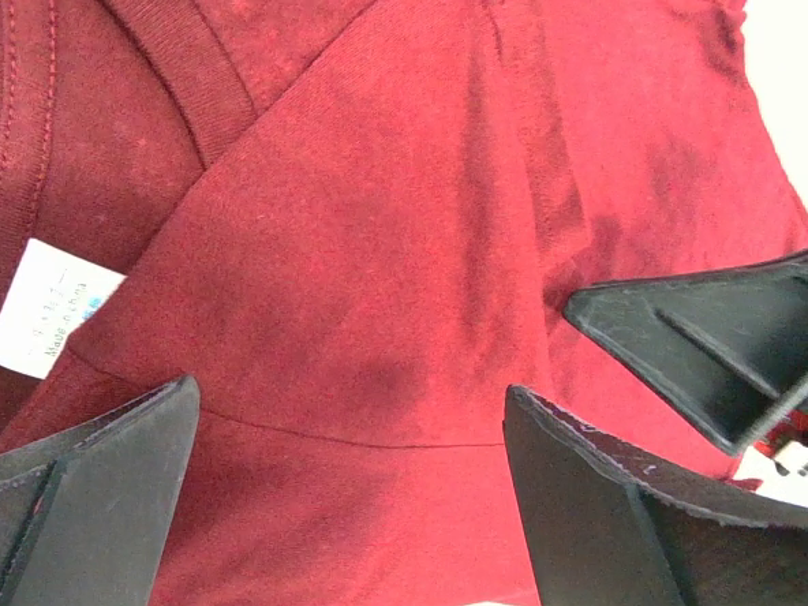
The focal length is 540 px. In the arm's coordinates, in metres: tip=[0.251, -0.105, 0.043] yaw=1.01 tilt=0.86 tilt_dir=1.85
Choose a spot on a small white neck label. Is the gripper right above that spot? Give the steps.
Small white neck label: at (51, 307)
Where the gripper would land: (288, 361)
Gap right in the picture ≈ -0.065 m
Gap up in the picture ≈ 0.026 m
Picture right, in the arm's axes = (cos(yaw), sin(yaw)) = (cos(1.01), sin(1.01)) = (0.532, 0.847)
Picture up, in the arm's axes = (-sin(yaw), cos(yaw)) = (-0.847, 0.532)
Move = gap right · picture right + gap up · picture up = -0.065 · (0.532, 0.847) + 0.026 · (-0.847, 0.532) = (-0.057, -0.041) m
Goal = tip + move = (0.251, -0.105) + (-0.057, -0.041) = (0.194, -0.146) m
Distance to move = √((-0.057)² + (-0.041)²) = 0.070 m
Lined up (within 0.02 m)? 0.070 ≥ 0.02, so no
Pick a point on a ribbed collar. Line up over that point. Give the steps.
Ribbed collar: at (187, 75)
Where the gripper would land: (288, 361)
Gap right in the picture ≈ -0.028 m
Gap up in the picture ≈ 0.083 m
Picture right, in the arm's axes = (cos(yaw), sin(yaw)) = (cos(1.01), sin(1.01)) = (0.532, 0.847)
Picture up, in the arm's axes = (-sin(yaw), cos(yaw)) = (-0.847, 0.532)
Move = gap right · picture right + gap up · picture up = -0.028 · (0.532, 0.847) + 0.083 · (-0.847, 0.532) = (-0.085, 0.020) m
Goal = tip + move = (0.251, -0.105) + (-0.085, 0.020) = (0.166, -0.085) m
Distance to move = √((-0.085)² + 0.020²) = 0.087 m
Lined up before moving (within 0.02 m)? 0.087 ≥ 0.02, so no
